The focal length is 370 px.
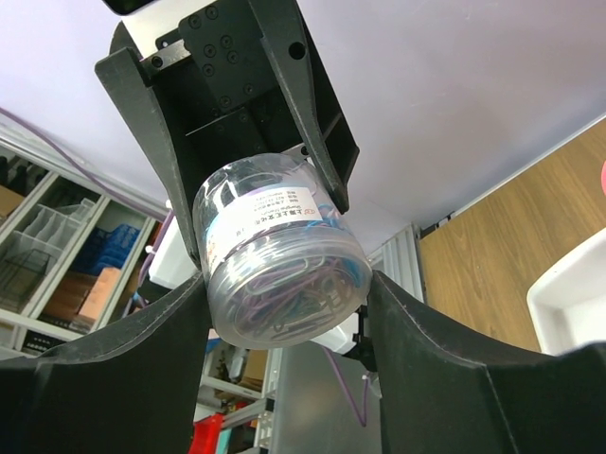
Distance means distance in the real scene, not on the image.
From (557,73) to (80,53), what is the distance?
0.740m

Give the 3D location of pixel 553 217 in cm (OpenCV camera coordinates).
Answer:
(36.6, -1.8, 54.3)

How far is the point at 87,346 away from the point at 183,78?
6.71 inches

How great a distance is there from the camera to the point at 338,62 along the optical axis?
0.567 meters

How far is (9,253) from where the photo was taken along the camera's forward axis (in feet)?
6.432

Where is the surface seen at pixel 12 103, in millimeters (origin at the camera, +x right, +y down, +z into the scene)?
(-529, -227, 664)

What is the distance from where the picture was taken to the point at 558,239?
0.523 meters

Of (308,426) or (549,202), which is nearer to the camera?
(549,202)

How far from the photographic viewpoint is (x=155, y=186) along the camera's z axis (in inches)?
31.03

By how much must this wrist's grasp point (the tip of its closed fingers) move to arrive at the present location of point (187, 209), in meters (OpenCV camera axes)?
(-0.046, -0.028, 0.014)

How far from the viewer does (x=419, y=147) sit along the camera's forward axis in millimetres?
667

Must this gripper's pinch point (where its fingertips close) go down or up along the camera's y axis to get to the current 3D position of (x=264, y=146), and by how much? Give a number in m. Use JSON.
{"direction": "up", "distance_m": 0.067}

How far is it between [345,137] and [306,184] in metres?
0.083

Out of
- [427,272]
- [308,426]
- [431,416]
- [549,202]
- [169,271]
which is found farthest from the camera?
[308,426]

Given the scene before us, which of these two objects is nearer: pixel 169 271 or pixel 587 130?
pixel 169 271

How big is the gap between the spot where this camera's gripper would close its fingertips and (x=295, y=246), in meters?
0.040

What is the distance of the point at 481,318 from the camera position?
57.0 centimetres

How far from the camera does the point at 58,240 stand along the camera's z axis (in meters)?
2.057

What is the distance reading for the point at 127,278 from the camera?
7.177 ft

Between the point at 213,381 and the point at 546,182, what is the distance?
6.523ft

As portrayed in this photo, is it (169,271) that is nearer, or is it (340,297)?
(340,297)

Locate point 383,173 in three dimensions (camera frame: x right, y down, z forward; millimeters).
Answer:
(150, -107, 719)

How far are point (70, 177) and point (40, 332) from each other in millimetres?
1420

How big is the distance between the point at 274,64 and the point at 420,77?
0.472 metres

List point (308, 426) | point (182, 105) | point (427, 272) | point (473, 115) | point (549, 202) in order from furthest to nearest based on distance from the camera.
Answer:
point (308, 426) → point (427, 272) → point (473, 115) → point (549, 202) → point (182, 105)

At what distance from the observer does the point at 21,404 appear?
5.0cm

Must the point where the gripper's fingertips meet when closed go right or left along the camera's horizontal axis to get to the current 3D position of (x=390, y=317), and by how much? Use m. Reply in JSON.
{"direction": "right", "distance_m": 0.031}
